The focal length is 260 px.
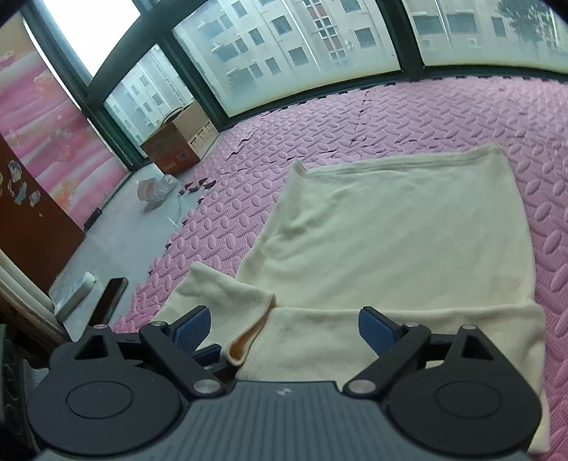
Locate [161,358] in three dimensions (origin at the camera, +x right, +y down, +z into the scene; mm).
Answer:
(-34, 32, 64)

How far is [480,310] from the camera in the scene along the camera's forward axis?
0.13 m

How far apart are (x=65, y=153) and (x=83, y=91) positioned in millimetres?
310

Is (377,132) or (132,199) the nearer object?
(377,132)

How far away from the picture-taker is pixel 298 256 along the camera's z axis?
0.844 ft

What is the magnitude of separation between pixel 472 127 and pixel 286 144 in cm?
32.1

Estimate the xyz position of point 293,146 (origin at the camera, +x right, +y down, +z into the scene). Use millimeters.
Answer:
(16, -174, 443)

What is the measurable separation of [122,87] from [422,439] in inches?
48.45

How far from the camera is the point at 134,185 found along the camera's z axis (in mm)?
937

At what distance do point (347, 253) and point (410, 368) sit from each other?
170mm

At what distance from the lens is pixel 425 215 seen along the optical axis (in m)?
0.22

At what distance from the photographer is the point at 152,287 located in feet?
1.16

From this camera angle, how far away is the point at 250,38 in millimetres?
539

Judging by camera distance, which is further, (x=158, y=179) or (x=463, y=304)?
(x=158, y=179)

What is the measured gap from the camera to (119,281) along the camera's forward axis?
1.388 ft

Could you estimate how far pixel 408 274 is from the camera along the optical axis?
0.624 ft

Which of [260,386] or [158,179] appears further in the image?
[158,179]

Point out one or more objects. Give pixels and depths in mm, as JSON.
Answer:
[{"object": "brown cardboard box", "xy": [178, 145], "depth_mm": 647}, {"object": "dark phone", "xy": [112, 296], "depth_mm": 401}, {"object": "cream fleece garment", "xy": [391, 227], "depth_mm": 228}, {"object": "crumpled plastic bag", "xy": [154, 186], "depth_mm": 599}, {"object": "pink foam floor mat", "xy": [444, 106], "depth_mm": 330}]
